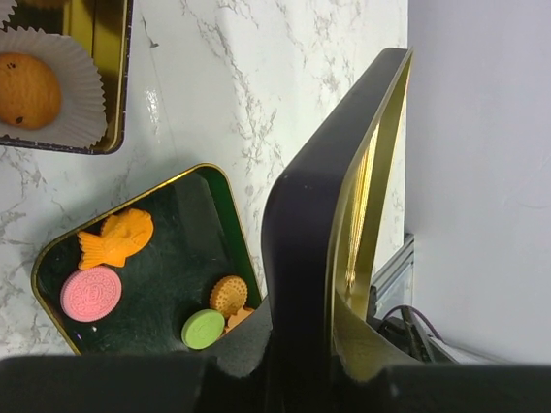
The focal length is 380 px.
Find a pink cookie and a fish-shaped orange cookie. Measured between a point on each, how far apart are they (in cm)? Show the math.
Pink cookie: pixel (91, 291), depth ≈ 29.0 cm
Fish-shaped orange cookie: pixel (125, 232), depth ≈ 29.4 cm
Difference in the image plane ≈ 5.2 cm
Depth difference = 29.4 - 29.0 = 0.4 cm
Straight-line distance = √(difference in the image plane² + depth difference²) = √(5.2² + 0.4²) = 5.2 cm
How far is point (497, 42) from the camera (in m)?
0.628
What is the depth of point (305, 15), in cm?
44.0
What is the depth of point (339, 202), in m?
0.070
